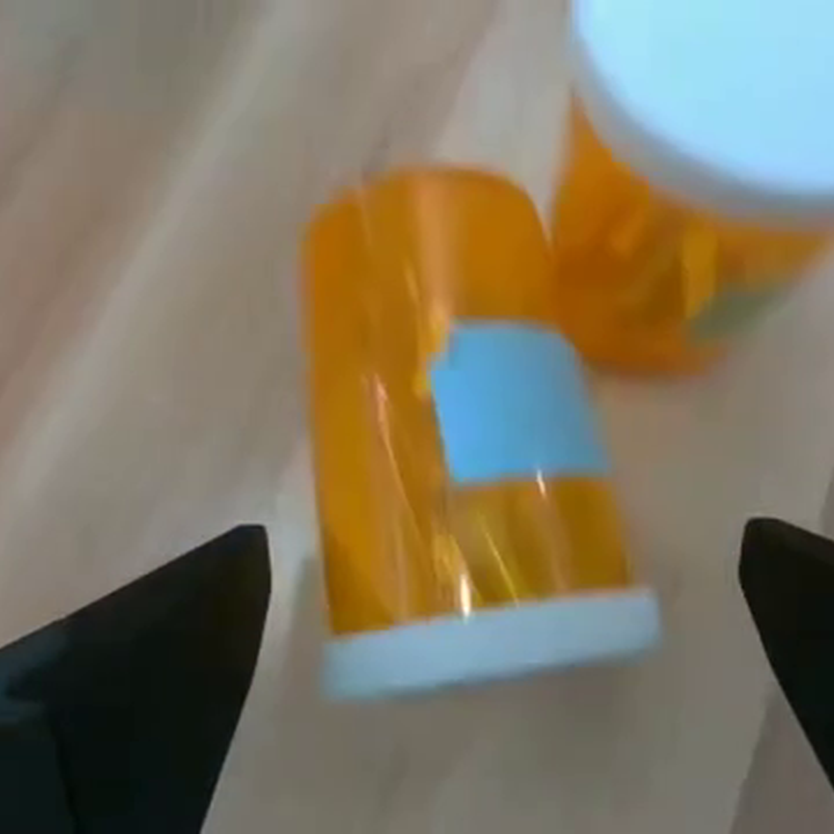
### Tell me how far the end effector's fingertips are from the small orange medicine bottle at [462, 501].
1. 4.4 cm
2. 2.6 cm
2. 2.6 cm

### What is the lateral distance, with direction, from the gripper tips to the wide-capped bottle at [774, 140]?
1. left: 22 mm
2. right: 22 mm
2. right: 22 mm

